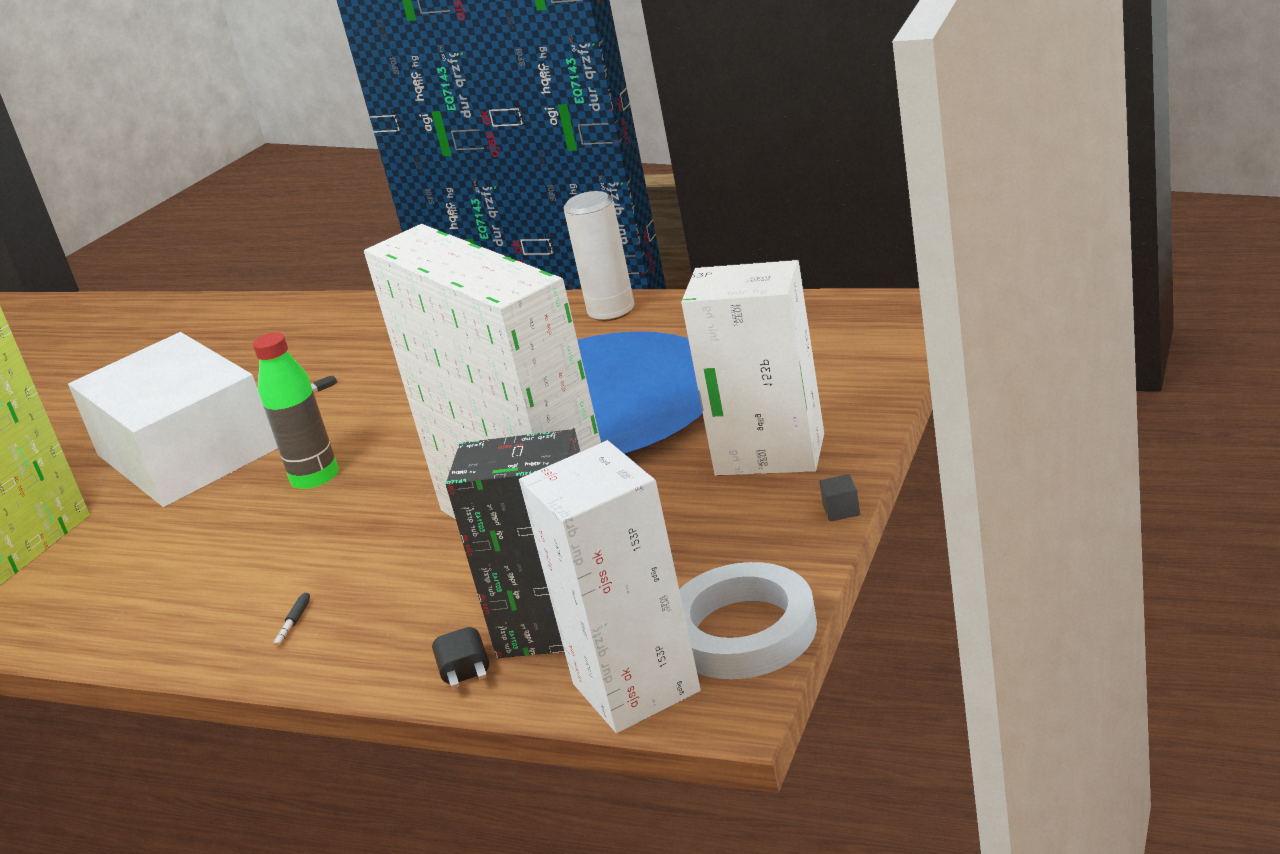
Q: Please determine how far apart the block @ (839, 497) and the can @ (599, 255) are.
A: 0.49 metres
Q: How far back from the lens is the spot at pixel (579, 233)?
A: 1.69 metres
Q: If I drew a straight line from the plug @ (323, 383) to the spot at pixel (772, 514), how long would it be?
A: 0.59 metres
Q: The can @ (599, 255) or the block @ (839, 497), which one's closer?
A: The block
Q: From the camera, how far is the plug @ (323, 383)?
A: 1.73 metres
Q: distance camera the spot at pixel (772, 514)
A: 1.36 metres
